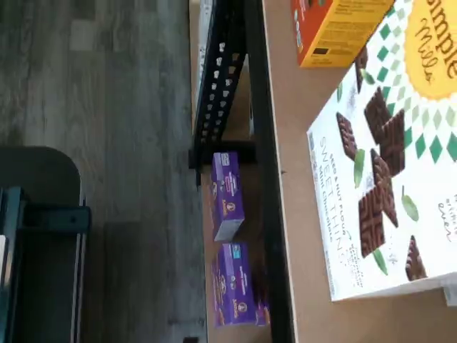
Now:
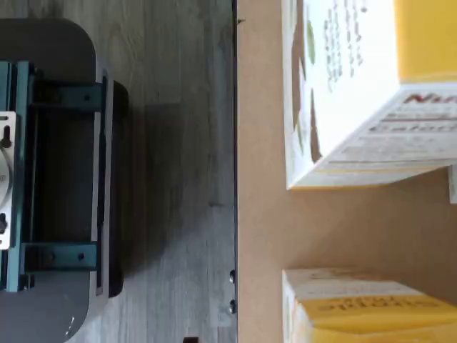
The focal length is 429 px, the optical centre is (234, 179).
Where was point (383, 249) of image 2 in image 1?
out of view
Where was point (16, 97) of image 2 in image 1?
[5, 220]
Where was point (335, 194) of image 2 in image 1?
[369, 303]
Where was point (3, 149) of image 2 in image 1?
out of view
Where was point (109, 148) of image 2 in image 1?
[83, 269]
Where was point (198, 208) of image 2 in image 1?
[156, 327]
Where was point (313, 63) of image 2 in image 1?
[415, 221]
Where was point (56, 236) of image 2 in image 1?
out of view
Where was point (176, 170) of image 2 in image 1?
[135, 288]
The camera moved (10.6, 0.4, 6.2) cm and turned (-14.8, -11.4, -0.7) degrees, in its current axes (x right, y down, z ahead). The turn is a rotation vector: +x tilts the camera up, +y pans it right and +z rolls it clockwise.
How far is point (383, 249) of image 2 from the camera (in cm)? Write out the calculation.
Match in image 1: out of view, so can't triangulate
Estimated depth ≈ 24.9 cm
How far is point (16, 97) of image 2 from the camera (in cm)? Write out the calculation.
Match in image 1: (5, 220)
Lens distortion: small
With the camera's turn undone = (5, 220) rotated by (14.8, 11.4, 0.7) degrees = (104, 107)
Parallax in x = 104 - 16 = 88 px
Pixels from centre = 104 - 234 = -130 px
Depth = (focal length · move right - pixels from centre · move ahead) / parallax = (429 · 10.6 - (-130) · 6.2) / 88 = (4547.4 - (-806)) / 88 = 5353.4 / 88 = 60.8 cm
